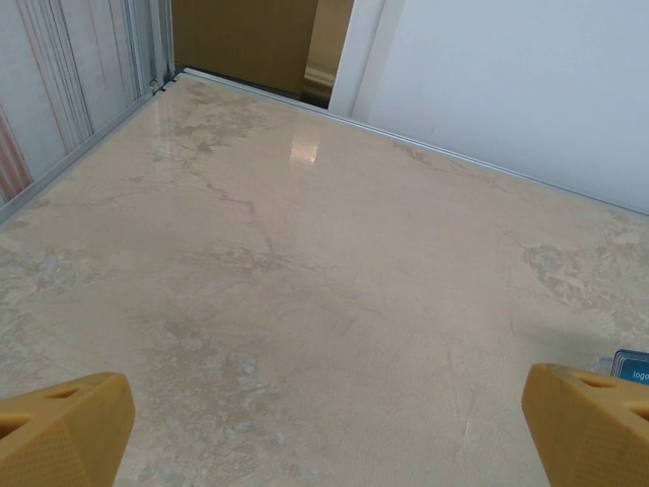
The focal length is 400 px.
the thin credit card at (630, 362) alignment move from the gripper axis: Right: 7.8 inches and down: 4.3 inches.
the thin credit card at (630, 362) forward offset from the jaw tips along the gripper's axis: 4.9 inches.
